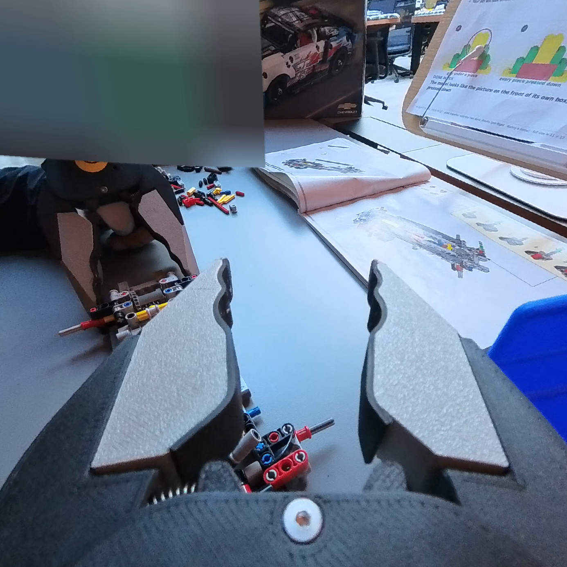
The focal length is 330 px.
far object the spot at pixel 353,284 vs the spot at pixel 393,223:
The spot at pixel 393,223
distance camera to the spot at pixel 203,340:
9.1 centimeters
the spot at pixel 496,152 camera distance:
34.3 centimeters
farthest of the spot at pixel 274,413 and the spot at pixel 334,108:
The spot at pixel 334,108
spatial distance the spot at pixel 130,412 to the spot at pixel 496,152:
41.2 centimeters
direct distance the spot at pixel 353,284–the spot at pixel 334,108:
63.9 centimeters
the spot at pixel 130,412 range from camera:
7.1 centimeters
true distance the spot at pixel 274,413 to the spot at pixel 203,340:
13.4 centimeters
